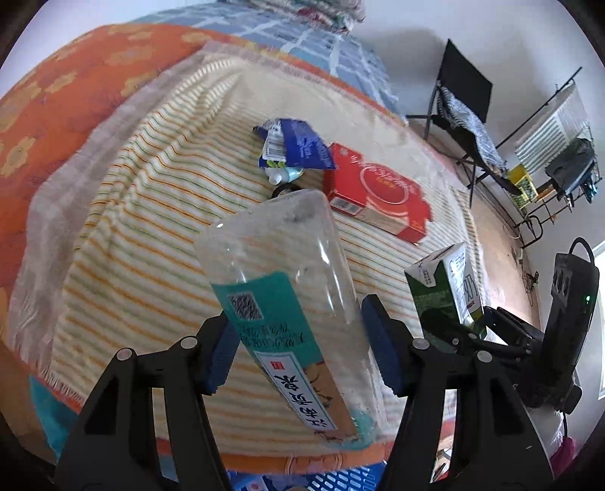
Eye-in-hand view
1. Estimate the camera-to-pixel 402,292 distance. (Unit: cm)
22.3 cm
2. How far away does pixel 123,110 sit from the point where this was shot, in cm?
16.7 cm
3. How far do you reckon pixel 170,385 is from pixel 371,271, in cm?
19.4 cm
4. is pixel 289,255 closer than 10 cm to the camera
yes
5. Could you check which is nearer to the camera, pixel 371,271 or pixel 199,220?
pixel 199,220
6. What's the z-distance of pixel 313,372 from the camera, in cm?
8.1 cm
